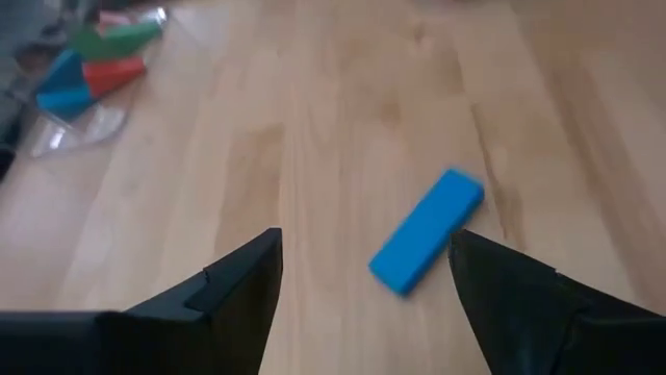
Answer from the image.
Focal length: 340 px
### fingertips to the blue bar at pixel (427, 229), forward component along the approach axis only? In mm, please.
Roughly 71 mm ahead of the tips.

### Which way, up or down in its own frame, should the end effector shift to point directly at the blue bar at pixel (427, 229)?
It's down in the gripper's frame.

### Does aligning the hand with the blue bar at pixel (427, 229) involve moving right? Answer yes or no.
yes

